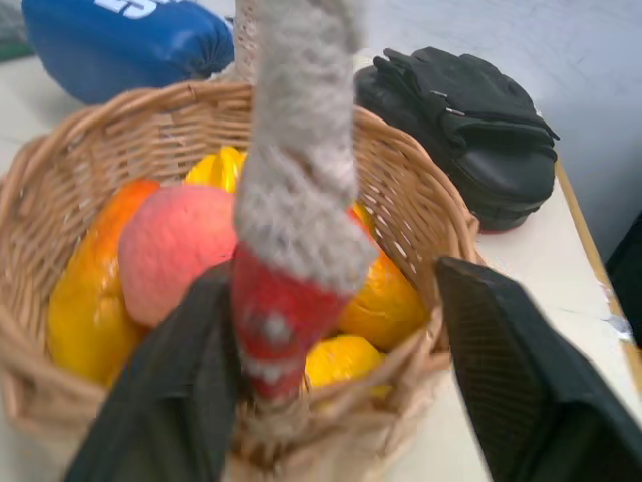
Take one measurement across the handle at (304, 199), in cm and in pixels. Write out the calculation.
True span ≈ 1.8 cm
Opposite edges: (236, 197), (351, 202)
Span in the image = √((351 − 236)² + (202 − 197)²) = 115 px
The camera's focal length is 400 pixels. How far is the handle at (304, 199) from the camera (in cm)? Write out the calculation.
Depth = focal length × true span / span in the image = 400 × 1.8 / 115 = 6.3 cm
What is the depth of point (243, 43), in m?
0.326
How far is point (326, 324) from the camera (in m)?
0.067
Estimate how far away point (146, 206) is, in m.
0.155
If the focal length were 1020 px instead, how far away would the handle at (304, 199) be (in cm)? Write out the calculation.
Depth = focal length × true span / span in the image = 1020 × 1.8 / 115 = 16.0 cm
